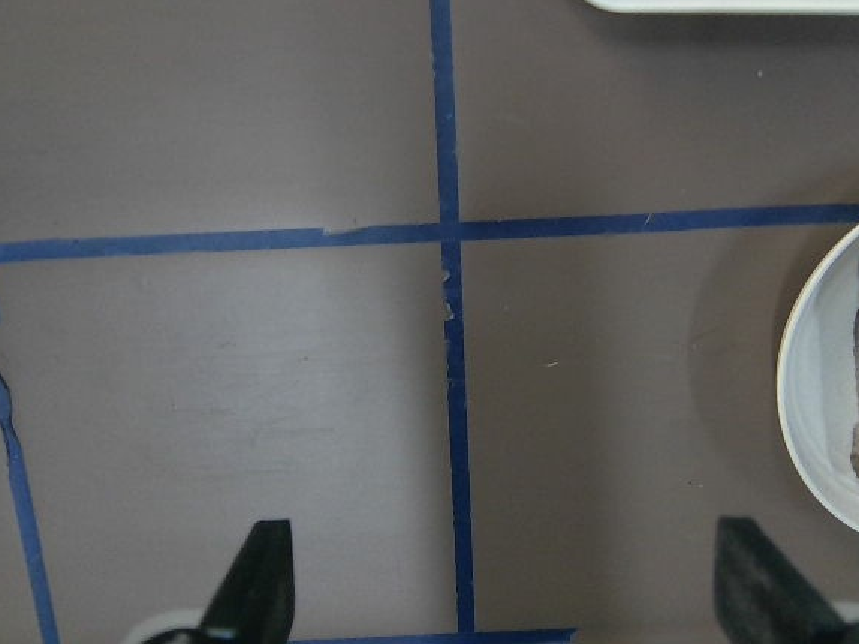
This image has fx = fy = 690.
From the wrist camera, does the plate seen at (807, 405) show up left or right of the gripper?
right

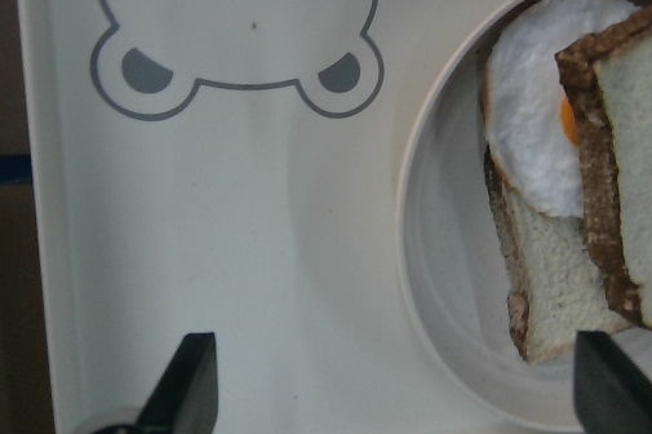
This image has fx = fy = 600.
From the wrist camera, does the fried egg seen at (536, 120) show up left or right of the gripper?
right

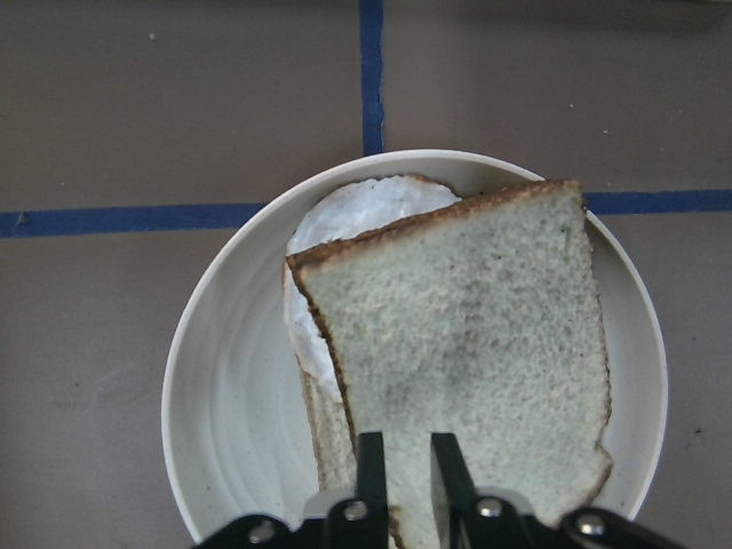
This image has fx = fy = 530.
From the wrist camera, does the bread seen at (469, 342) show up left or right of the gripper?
right

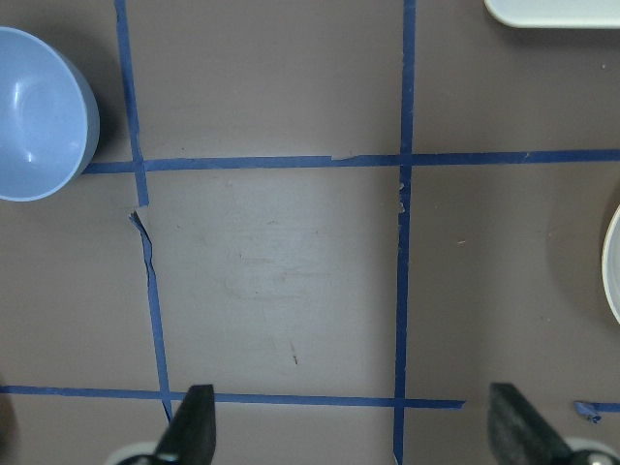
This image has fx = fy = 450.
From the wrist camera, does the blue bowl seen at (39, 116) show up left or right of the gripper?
left

